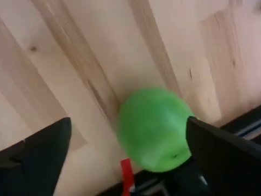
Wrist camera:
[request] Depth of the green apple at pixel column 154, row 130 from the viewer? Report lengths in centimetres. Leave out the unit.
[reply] 16.3
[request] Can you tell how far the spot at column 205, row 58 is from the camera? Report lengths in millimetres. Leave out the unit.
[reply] 212
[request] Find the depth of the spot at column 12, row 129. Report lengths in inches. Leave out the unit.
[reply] 7.1
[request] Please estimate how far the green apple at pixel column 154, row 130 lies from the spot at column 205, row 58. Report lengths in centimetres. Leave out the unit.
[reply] 11.0
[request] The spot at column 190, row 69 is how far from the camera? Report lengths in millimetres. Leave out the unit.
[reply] 212
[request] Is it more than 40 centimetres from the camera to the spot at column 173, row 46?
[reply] No.
